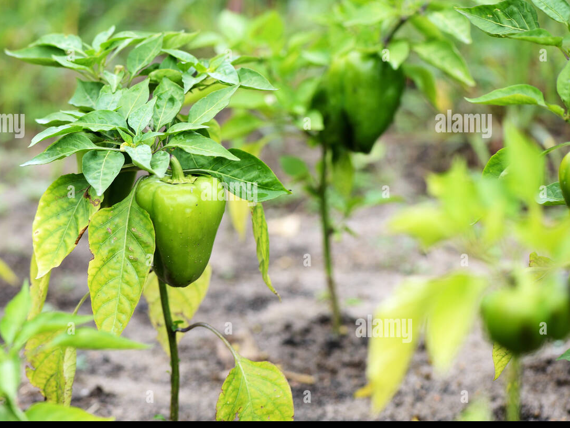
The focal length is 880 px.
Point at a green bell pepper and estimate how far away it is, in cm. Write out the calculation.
Position in the image: (181, 222)
Opposite edges: (173, 156), (183, 286)
Apparent size = sqrt((183 - 173)^2 + (286 - 156)^2) = 130 px
Physical size ≈ 9.6 cm
Distance from the camera = focal length * physical size / apparent size = 880 * 9.6 / 130 = 65.0 cm
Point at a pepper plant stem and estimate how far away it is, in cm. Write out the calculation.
Position in the image: (328, 239)
Opposite edges: (322, 143), (336, 333)
Apparent size = sqrt((336 - 322)^2 + (333 - 143)^2) = 191 px
Physical size ≈ 20.8 cm
Distance from the camera = focal length * physical size / apparent size = 880 * 20.8 / 191 = 95.8 cm
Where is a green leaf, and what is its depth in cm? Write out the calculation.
Position in the image: (119, 261)
Opposite edges: (109, 331), (131, 192)
Apparent size = sqrt((131 - 109)^2 + (331 - 192)^2) = 141 px
Physical size ≈ 10.1 cm
Distance from the camera = focal length * physical size / apparent size = 880 * 10.1 / 141 = 63.0 cm
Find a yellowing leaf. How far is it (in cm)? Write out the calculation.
Position in the image: (255, 393)
Opposite edges: (220, 392), (292, 395)
Apparent size = sqrt((292 - 220)^2 + (395 - 392)^2) = 72 px
Physical size ≈ 5.5 cm
Distance from the camera = focal length * physical size / apparent size = 880 * 5.5 / 72 = 67.2 cm
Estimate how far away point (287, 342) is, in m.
1.031
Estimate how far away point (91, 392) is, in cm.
92.4
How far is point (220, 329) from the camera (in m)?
1.077
